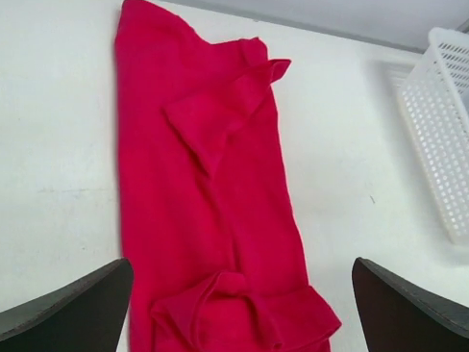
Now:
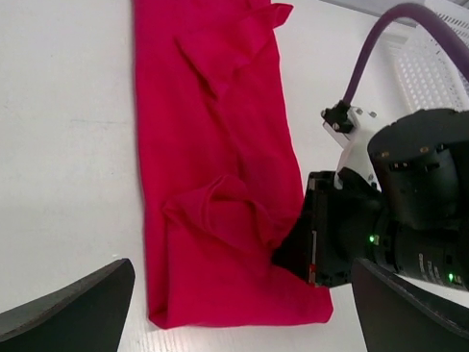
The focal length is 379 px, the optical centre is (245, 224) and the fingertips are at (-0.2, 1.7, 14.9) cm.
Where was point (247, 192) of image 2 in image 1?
[245, 286]
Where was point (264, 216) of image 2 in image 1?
[264, 313]
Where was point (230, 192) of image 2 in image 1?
[225, 290]
